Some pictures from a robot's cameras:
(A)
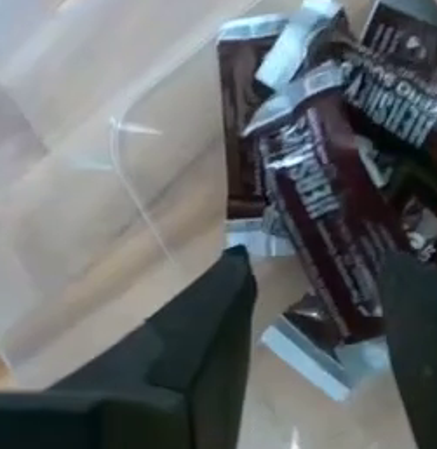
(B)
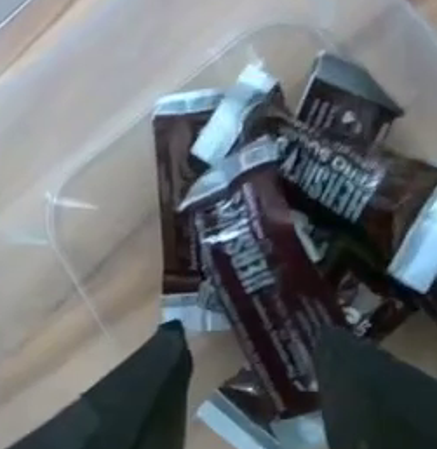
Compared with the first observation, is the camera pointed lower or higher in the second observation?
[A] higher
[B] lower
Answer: [A]
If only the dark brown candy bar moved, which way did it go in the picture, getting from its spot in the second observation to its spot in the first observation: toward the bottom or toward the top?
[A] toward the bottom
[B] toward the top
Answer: [B]
